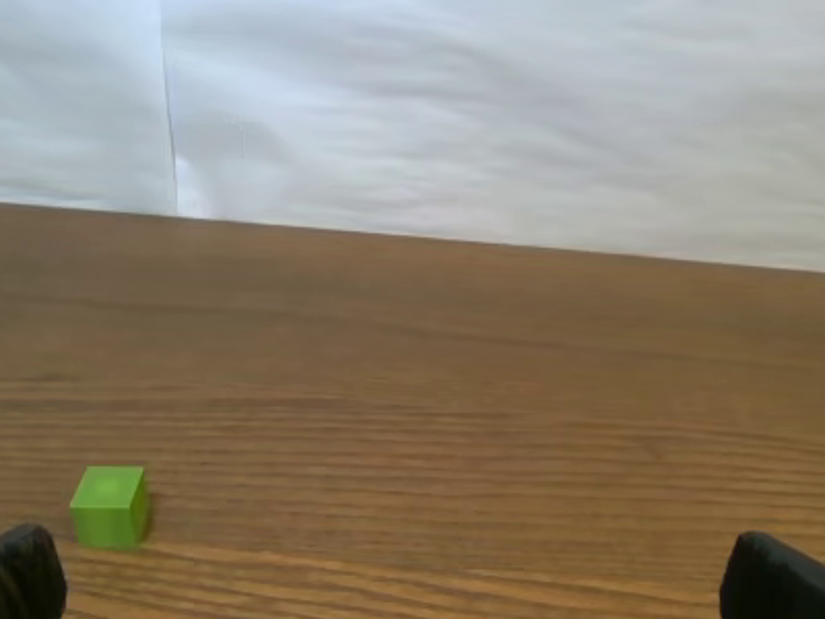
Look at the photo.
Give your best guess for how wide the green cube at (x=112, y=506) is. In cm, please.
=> 3 centimeters
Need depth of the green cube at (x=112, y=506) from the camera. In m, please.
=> 0.30 meters
